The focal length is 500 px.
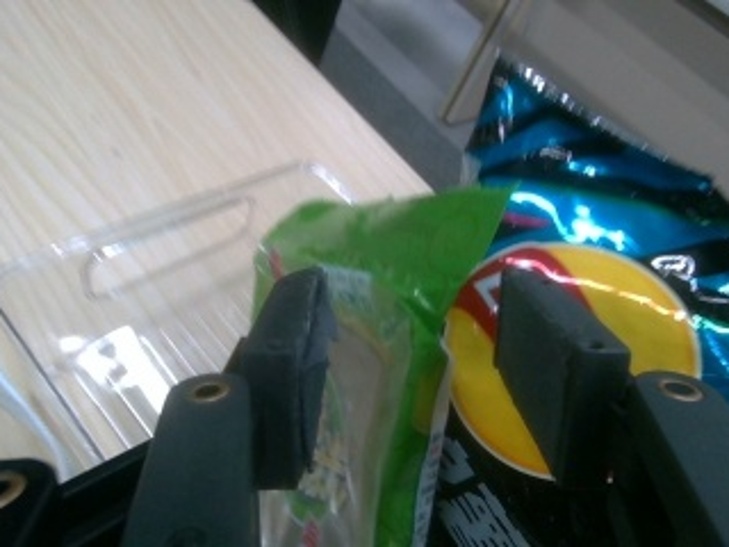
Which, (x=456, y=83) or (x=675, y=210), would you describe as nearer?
(x=675, y=210)

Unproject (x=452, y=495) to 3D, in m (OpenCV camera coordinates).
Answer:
(0.021, 0.053, 0.118)

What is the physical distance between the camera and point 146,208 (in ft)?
0.991

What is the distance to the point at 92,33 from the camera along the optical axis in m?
0.379

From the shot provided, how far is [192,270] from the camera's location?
287 mm

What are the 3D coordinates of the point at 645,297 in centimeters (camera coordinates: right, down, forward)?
(6.4, 0.5, 11.1)

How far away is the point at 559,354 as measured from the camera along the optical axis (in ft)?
0.241

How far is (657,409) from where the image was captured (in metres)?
0.061

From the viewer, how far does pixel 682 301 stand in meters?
0.108

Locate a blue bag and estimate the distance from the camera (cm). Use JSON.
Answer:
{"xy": [616, 229], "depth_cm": 11.9}

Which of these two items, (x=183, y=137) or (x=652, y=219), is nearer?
(x=652, y=219)

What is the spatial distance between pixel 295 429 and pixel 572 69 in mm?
1525

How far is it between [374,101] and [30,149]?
1.463 metres

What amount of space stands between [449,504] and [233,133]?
12.55 inches

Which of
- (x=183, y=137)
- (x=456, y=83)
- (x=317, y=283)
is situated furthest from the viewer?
(x=456, y=83)

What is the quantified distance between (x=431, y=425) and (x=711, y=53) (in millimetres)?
1397

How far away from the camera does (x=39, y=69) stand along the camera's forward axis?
338 millimetres

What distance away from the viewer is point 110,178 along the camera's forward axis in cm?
30.6
